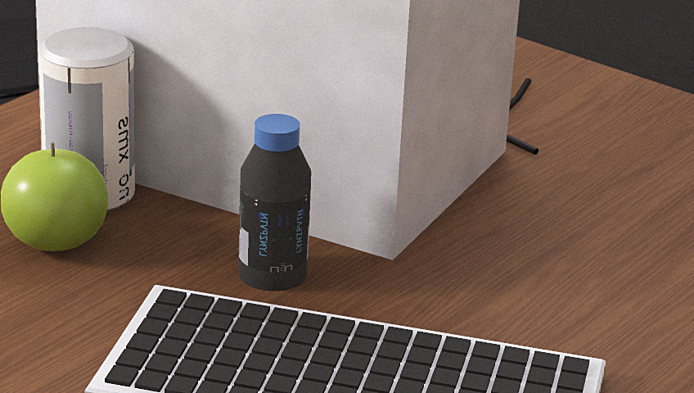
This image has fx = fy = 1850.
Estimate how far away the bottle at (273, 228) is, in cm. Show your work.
Real size ≈ 12.1 cm
Edge pixels: (272, 291), (277, 114)
Apparent size = √((277 − 272)² + (291 − 114)²) = 177 px
Distance from the camera = focal length × real size / apparent size = 1850 × 12.1 / 177 = 126.5 cm
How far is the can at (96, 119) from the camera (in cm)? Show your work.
Real size ≈ 6.5 cm
Edge pixels: (41, 120), (133, 119)
Apparent size = √((133 − 41)² + (120 − 119)²) = 92 px
Distance from the camera = focal length × real size / apparent size = 1850 × 6.5 / 92 = 130.7 cm
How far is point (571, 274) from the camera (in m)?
1.291
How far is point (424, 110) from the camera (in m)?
1.278
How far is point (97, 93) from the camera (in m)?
1.288
